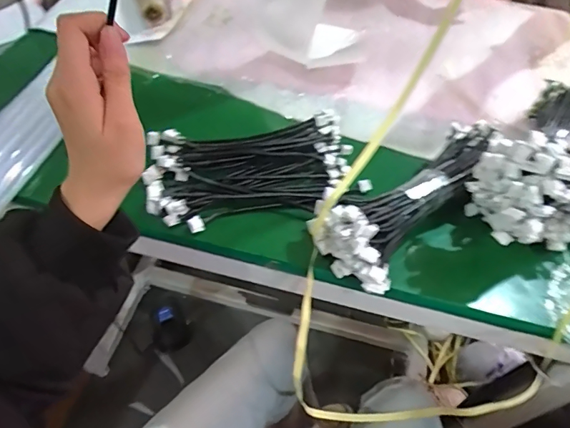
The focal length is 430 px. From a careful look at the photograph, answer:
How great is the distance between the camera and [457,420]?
2.277 ft

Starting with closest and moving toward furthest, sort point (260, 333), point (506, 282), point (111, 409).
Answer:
point (506, 282)
point (260, 333)
point (111, 409)

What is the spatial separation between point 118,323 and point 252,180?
2.537ft

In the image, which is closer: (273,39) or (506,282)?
(506,282)

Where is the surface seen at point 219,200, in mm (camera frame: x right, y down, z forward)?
(-69, -14, 450)

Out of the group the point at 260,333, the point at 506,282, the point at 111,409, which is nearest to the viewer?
the point at 506,282

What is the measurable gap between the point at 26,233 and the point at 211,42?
1.352 feet

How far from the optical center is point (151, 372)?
1052mm

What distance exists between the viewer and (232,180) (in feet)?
1.54

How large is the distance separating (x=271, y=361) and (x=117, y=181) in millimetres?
406

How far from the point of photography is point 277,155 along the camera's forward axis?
490 millimetres

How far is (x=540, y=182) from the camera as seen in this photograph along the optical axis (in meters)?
0.34

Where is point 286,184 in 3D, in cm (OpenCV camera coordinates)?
(0.1, -3.3, 47.7)

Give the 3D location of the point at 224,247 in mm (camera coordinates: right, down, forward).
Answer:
(-60, 33, 423)

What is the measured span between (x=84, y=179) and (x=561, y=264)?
1.423ft

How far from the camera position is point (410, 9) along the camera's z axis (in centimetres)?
76.1

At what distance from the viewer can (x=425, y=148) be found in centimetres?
54.0

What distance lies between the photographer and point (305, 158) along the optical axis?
485mm

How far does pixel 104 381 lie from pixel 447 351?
33.60 inches

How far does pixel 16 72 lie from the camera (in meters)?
0.75

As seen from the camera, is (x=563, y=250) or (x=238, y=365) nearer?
(x=563, y=250)

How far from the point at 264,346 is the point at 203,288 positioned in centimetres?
55.9

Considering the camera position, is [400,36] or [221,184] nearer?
[221,184]
